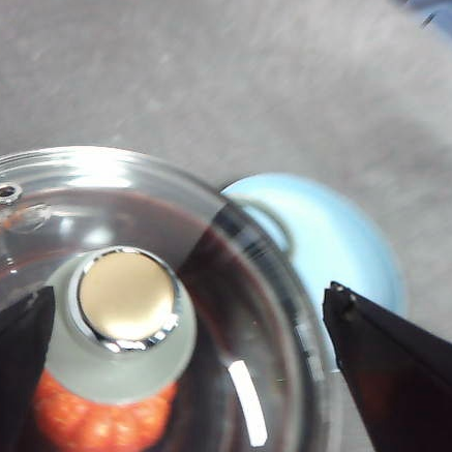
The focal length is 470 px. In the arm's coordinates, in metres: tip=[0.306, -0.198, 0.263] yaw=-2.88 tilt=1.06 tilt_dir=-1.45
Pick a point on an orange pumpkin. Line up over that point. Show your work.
Orange pumpkin: at (78, 425)
Spot straight below the gripper: (143, 389)
Error right in the image ~ -0.023 m
Error up in the image ~ -0.009 m
Image right, in the arm's axes = (cos(yaw), sin(yaw)) = (cos(-2.88), sin(-2.88)) = (-0.966, -0.259)
Image up, in the arm's axes = (-sin(yaw), cos(yaw)) = (0.259, -0.966)
Move = error right * image right + error up * image up = -0.023 * (-0.966, -0.259) + (-0.009) * (0.259, -0.966) = (0.020, 0.015) m
Goal = tip + move = (0.306, -0.198) + (0.020, 0.015) = (0.326, -0.183) m
Distance to move = sqrt(0.020**2 + 0.015**2) = 0.025 m
Lined up before moving (within 0.02 m)? 0.025 >= 0.02, so no
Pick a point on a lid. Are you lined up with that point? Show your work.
Lid: at (211, 343)
Spot straight below the gripper: (143, 389)
Error right in the image ~ 0.054 m
Error up in the image ~ 0.057 m
Image right, in the arm's axes = (cos(yaw), sin(yaw)) = (cos(-2.88), sin(-2.88)) = (-0.966, -0.259)
Image up, in the arm's axes = (-sin(yaw), cos(yaw)) = (0.259, -0.966)
Move = error right * image right + error up * image up = 0.054 * (-0.966, -0.259) + 0.057 * (0.259, -0.966) = (-0.037, -0.069) m
Goal = tip + move = (0.306, -0.198) + (-0.037, -0.069) = (0.269, -0.267) m
Distance to move = sqrt((-0.037)**2 + (-0.069)**2) = 0.078 m
Lined up (within 0.02 m)? 0.078 >= 0.02, so no
